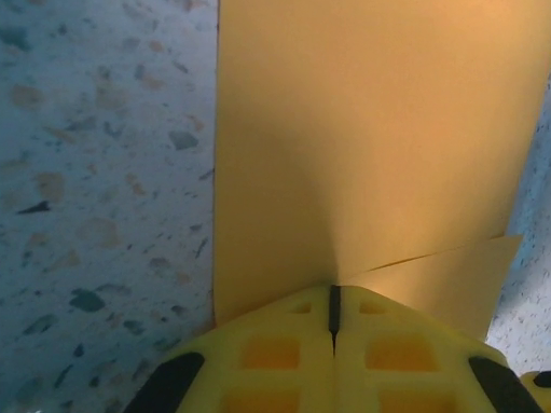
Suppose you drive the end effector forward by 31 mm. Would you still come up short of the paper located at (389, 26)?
No.

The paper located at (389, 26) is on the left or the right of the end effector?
Right.

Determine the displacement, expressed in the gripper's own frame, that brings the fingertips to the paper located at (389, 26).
Right by 10 mm; up by 58 mm; forward by 16 mm.

